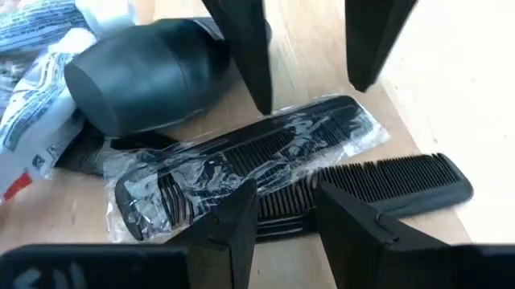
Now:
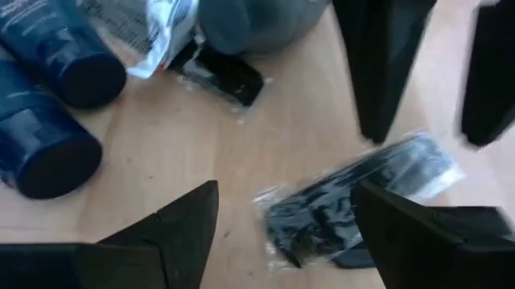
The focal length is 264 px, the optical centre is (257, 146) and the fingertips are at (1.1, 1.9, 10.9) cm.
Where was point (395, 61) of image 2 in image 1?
[247, 36]
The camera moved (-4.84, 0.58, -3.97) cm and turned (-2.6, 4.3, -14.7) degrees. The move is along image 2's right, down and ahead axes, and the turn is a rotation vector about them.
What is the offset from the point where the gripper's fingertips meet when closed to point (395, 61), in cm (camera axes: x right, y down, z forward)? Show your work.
Match in image 1: (247, 36)
Lens distortion: small
With the camera's turn undone = (247, 36) rotated by (2.6, -4.3, 14.7) degrees = (257, 20)
Parallax in x = 257 - 395 = -138 px
Pixels from centre = 257 - 257 = 0 px
Depth = (focal length * move right - pixels from centre * move ahead) / parallax = (264 * (-4.84) - 0 * (-3.97)) / (-138) = (-1277.76 - 0) / (-138) = -1277.76 / (-138) = 9.3 cm
Right of the camera = (x - centre x) * depth / focal length = (395 - 257) * 9.3 / 264 = 4.9 cm
Down from the camera = (y - centre y) * depth / focal length = (61 - 146) * 9.3 / 264 = -3.0 cm
Offset = (right, down, depth) - fingertips = (4.9, -3.0, 9.3) - (1.1, 1.9, 10.9) = (3.8, -4.9, -1.6) cm
Would the fingertips close on that exact spot? no
